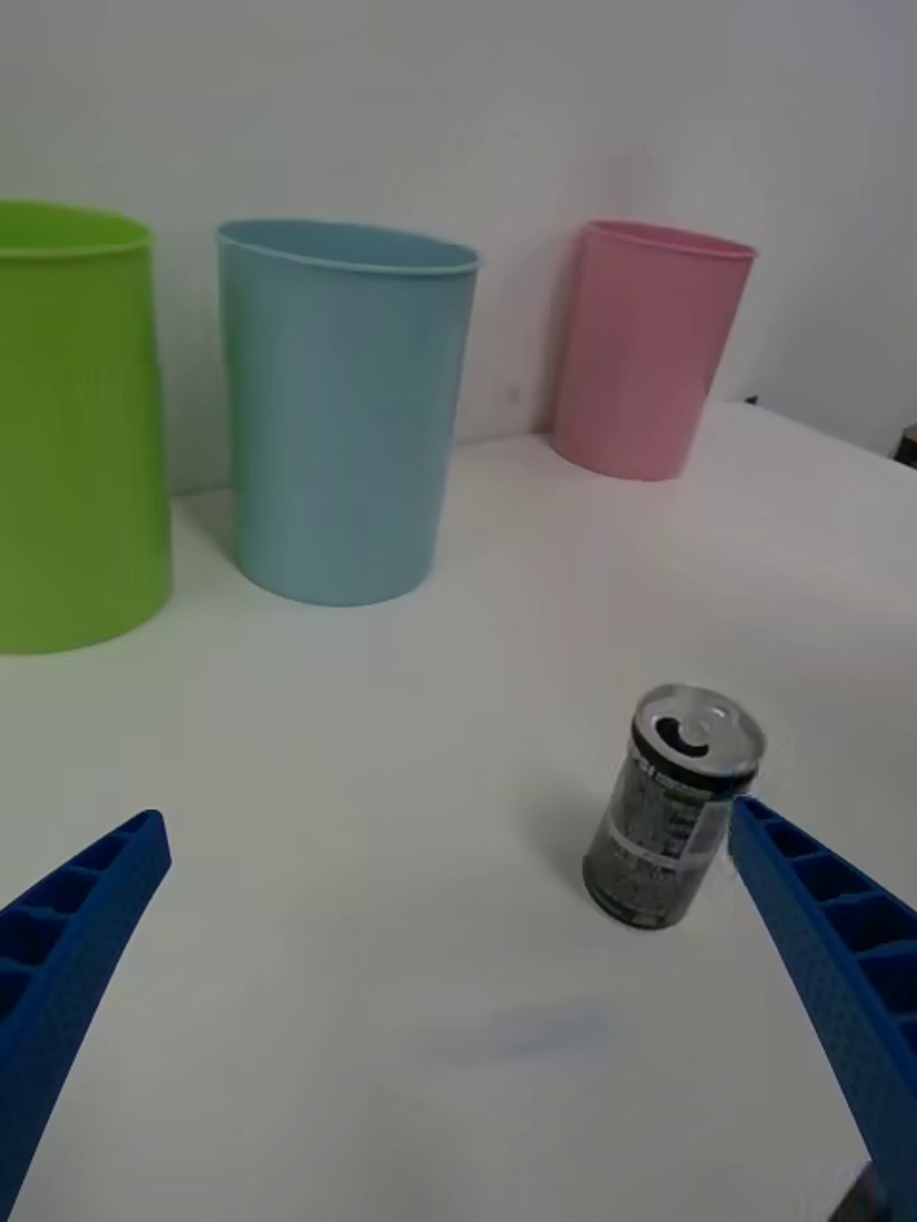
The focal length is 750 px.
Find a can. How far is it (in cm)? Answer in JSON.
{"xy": [679, 778], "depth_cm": 28.7}
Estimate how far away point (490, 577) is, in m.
0.583
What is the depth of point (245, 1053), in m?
0.274
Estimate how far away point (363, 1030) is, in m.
0.286
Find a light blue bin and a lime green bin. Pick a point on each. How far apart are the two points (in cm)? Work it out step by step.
Light blue bin: at (344, 375), depth ≈ 43.0 cm
Lime green bin: at (85, 510), depth ≈ 41.1 cm
Offset in the image plane ≈ 16.2 cm
Depth offset = 43.0 - 41.1 = 1.9 cm
Total distance = √(offset in the image plane² + depth offset²) = √(16.2² + 1.9²) = 16.3 cm
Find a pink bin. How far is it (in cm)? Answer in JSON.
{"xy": [648, 329], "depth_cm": 69.7}
